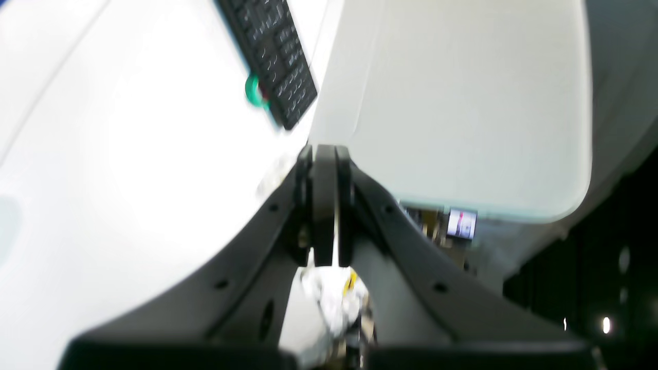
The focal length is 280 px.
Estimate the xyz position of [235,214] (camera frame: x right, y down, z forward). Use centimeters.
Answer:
(-14.2, 4.4, 42.3)

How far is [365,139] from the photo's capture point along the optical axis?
1.728 feet

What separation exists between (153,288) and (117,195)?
0.117 m

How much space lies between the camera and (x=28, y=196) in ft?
0.701

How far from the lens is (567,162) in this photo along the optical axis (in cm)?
39.0

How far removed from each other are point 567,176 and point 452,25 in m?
0.332

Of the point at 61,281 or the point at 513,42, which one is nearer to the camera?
the point at 61,281

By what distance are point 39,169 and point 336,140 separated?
1.365 ft

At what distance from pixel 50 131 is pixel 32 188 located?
0.047 meters

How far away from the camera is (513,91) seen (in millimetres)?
446

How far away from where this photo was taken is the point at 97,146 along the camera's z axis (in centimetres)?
25.3

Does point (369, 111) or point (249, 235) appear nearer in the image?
point (249, 235)

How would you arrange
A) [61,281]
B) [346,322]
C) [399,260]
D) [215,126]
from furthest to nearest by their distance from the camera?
[346,322] → [215,126] → [61,281] → [399,260]

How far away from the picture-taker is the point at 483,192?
0.417 metres

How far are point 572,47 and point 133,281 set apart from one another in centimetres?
68.3

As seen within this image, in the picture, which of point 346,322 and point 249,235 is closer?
point 249,235

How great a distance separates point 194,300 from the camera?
0.173ft

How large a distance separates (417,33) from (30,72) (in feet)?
1.854

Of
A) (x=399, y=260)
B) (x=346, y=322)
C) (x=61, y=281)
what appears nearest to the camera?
(x=399, y=260)

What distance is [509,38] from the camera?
47.5 centimetres

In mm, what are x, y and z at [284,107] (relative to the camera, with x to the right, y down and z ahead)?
(-73, -127, 456)

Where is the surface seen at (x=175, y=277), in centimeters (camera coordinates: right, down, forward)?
(-18.8, 11.2, 34.1)

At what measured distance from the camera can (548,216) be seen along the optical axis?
1.237ft
